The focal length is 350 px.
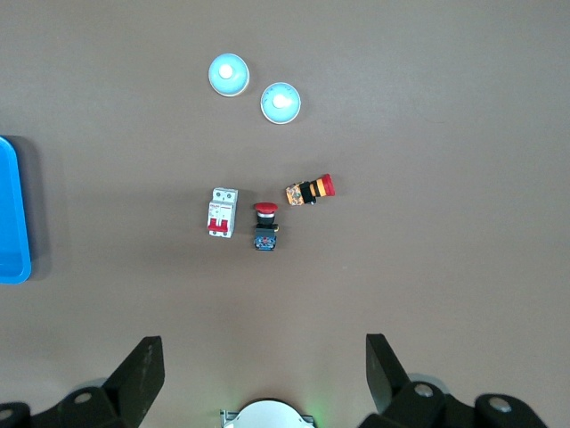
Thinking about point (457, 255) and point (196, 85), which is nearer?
point (196, 85)

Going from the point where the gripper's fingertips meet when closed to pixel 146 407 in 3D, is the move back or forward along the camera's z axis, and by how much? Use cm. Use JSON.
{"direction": "back", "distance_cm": 3.5}

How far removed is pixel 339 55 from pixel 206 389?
0.661 metres

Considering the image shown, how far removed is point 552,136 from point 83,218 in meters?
0.809

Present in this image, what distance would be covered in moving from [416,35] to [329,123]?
18.6 centimetres

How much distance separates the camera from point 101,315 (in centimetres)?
65.4

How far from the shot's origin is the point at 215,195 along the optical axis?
55.2cm

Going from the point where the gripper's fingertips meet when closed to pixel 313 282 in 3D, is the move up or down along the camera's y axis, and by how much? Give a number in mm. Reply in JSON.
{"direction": "down", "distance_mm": 61}

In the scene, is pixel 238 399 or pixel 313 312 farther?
pixel 238 399

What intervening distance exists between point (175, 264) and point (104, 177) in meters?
0.194

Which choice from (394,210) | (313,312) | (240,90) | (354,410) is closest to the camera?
(240,90)

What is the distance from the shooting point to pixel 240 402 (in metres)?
0.688

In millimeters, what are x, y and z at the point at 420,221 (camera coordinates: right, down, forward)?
(231, 11, 594)

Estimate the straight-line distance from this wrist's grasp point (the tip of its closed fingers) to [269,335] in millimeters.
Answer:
517

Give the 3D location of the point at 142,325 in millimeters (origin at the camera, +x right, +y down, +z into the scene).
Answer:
(-276, 211, 656)

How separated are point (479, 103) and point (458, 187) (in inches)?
5.39

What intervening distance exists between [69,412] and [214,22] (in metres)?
0.568

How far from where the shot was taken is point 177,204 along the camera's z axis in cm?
60.1

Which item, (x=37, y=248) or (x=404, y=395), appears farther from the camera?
(x=37, y=248)

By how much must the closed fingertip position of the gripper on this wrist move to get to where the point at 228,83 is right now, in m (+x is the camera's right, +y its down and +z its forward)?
(-0.078, -0.260, 0.358)

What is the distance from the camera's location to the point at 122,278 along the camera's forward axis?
0.635 metres

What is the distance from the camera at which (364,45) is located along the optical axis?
535 mm

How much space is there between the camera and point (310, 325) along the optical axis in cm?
64.4

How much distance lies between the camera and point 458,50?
0.531 meters

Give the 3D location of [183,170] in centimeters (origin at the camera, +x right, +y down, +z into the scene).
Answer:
(-17.6, -7.6, 58.7)

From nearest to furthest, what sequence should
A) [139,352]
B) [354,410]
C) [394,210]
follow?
[139,352] → [394,210] → [354,410]

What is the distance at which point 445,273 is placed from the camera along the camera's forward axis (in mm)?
614
